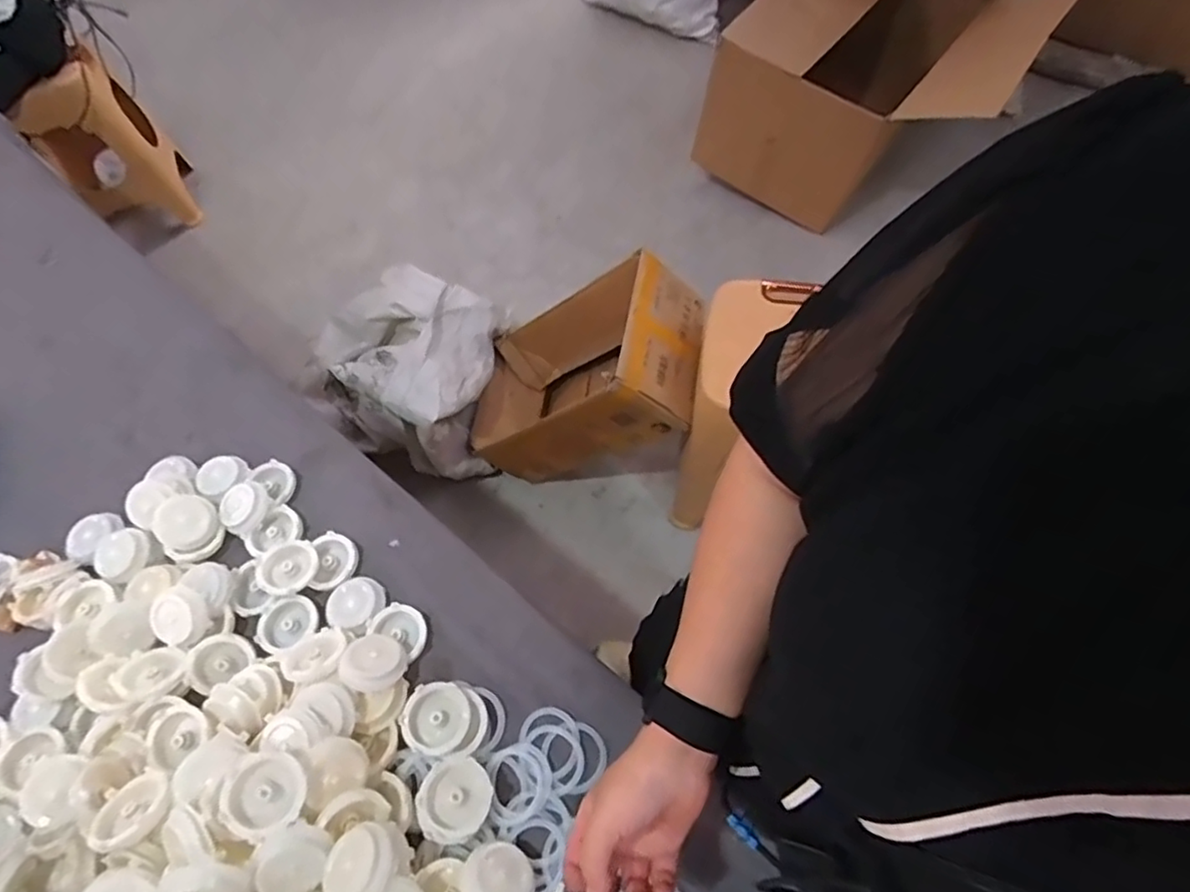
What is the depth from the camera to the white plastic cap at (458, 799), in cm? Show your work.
Edge pixels: (454, 754), (454, 845)
True span across the line of sight ≈ 7.5 cm
Apparent span = 845 - 754 = 91 px
Focal length ≈ 620 px
Depth = focal length · true span / apparent span = 620 · 7.5 / 91 = 51.1 cm
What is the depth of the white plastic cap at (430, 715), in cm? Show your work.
Edge pixels: (435, 681), (435, 757)
True span across the line of sight ≈ 6.7 cm
Apparent span = 757 - 681 = 76 px
Depth = focal length · true span / apparent span = 620 · 6.7 / 76 = 54.7 cm
